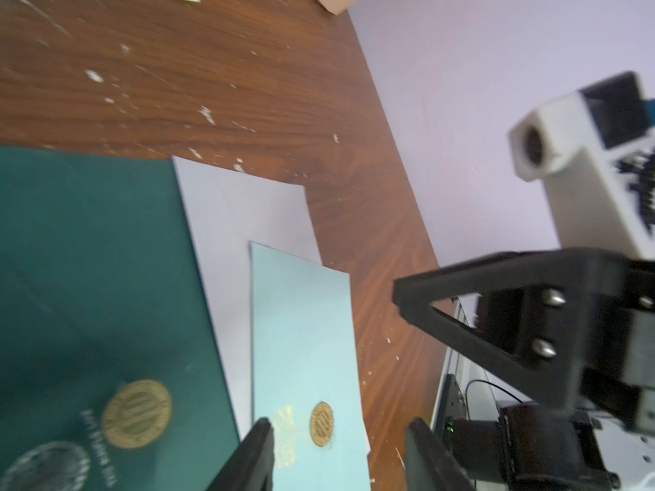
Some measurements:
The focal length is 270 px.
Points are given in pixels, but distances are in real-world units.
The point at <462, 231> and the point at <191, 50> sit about 47.6 centimeters from each other.
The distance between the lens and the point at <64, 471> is 9.1 centimeters.
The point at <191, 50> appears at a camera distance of 18.7 centimeters.
